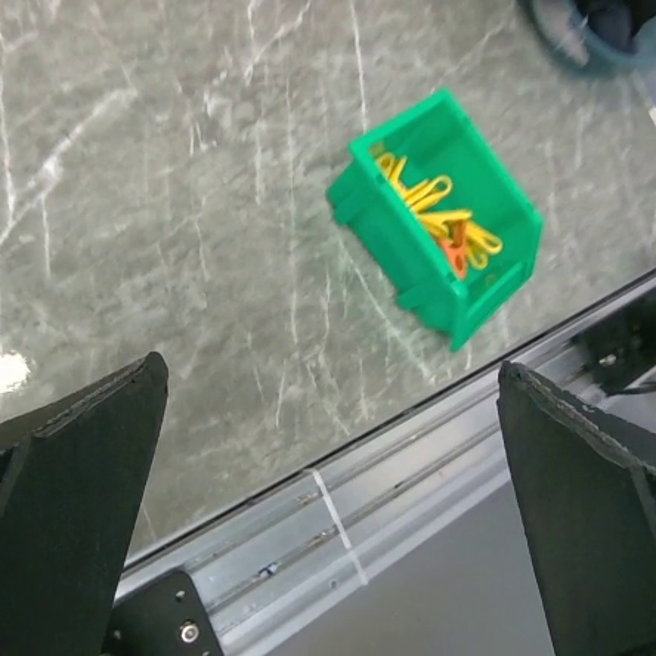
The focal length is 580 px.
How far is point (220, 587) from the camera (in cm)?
37.7
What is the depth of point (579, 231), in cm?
62.8
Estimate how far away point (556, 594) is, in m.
0.107
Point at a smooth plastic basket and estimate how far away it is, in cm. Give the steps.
Location: (433, 132)
Edge pixels: (380, 264), (504, 172)
Span in pixels = √((504 − 380)² + (264 − 172)²) = 154 px
Physical span ≈ 12.9 cm
Depth = focal length × physical span / span in pixels = 580 × 12.9 / 154 = 48.6 cm
